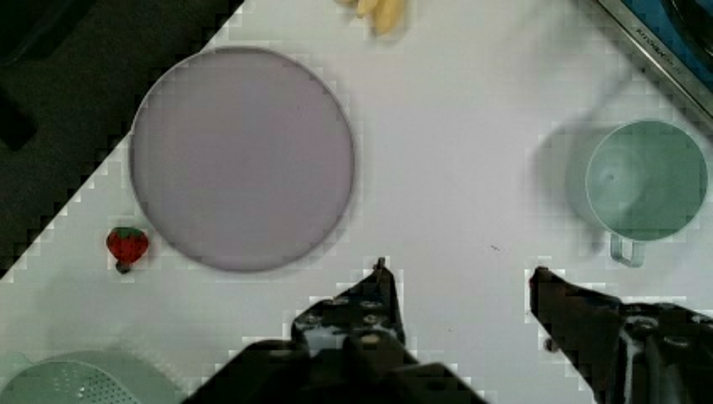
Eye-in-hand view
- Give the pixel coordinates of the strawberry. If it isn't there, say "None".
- <126, 246>
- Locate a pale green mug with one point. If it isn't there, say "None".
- <644, 179>
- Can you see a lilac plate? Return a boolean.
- True
